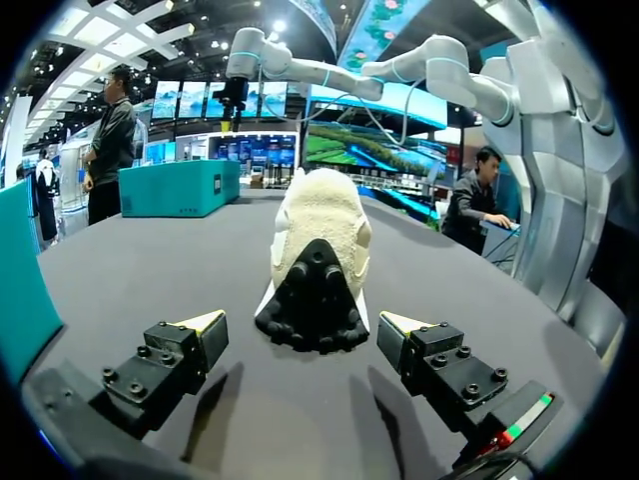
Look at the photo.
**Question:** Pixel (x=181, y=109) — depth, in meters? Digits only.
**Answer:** 4.054

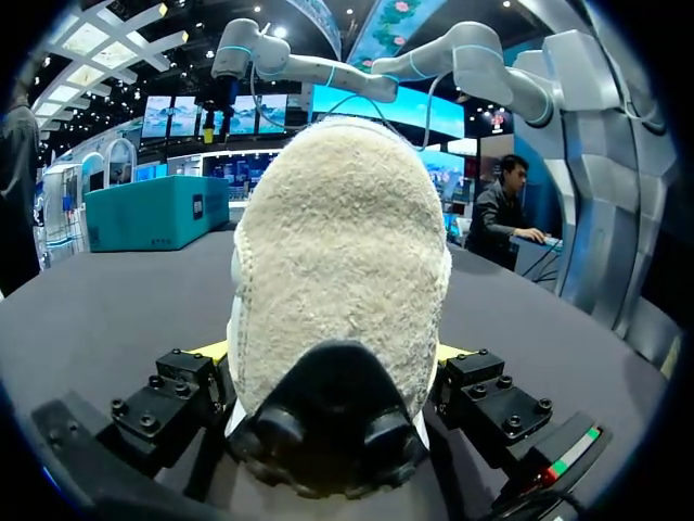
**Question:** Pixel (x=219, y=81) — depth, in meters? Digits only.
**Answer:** 0.390

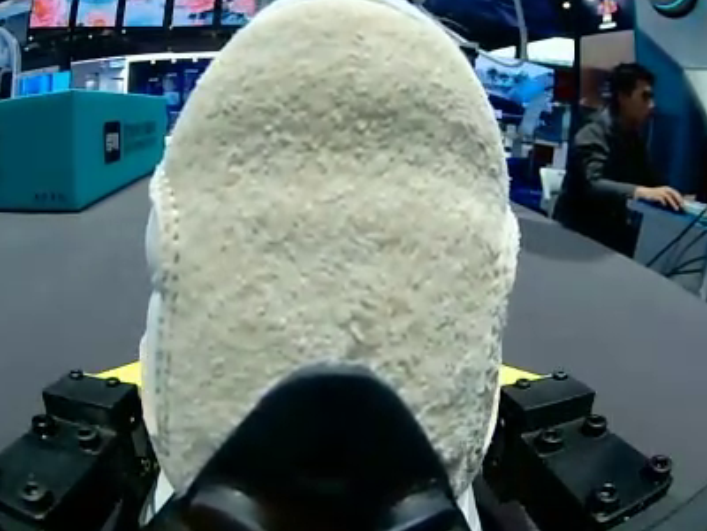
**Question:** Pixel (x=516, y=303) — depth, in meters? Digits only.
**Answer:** 0.234

